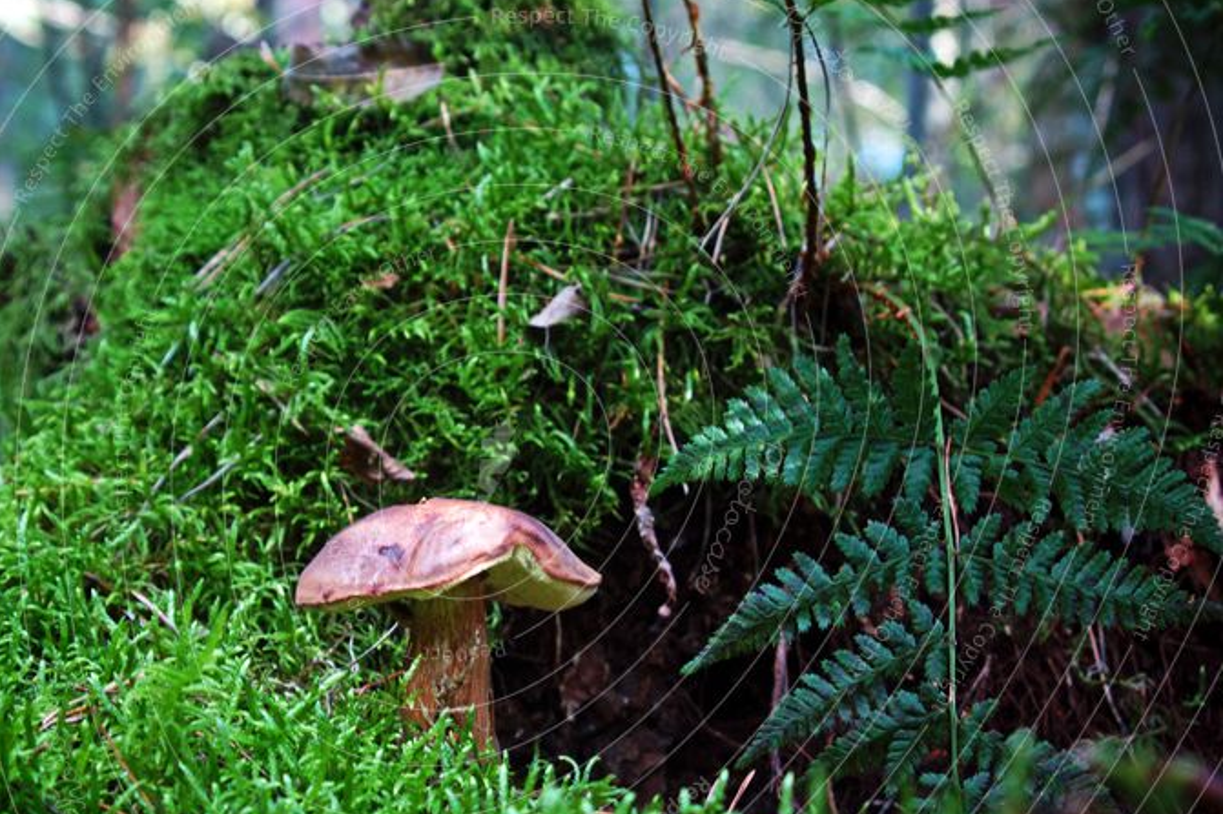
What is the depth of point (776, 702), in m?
0.416
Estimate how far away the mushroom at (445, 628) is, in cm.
37.4
